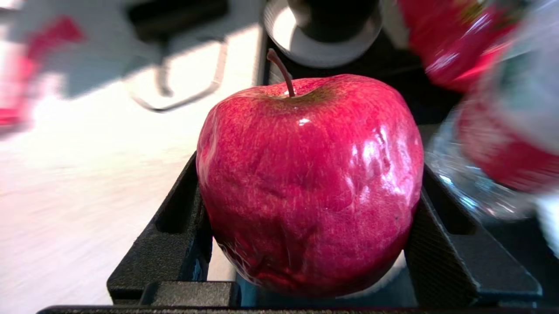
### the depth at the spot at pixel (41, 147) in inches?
Close to 9.9 inches.

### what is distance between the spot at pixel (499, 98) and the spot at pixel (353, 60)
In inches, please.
Straight line: 5.9 inches.

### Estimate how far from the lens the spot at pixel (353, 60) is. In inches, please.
Around 9.5 inches.

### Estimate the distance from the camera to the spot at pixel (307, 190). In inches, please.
The camera is 2.6 inches from the spot at pixel (307, 190).

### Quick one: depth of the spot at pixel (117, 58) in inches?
Roughly 11.5 inches from the viewpoint.

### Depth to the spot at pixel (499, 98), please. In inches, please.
I'd say 4.1 inches.

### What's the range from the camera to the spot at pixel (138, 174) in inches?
That's 9.3 inches.

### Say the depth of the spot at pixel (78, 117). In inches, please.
It's roughly 10.4 inches from the lens.

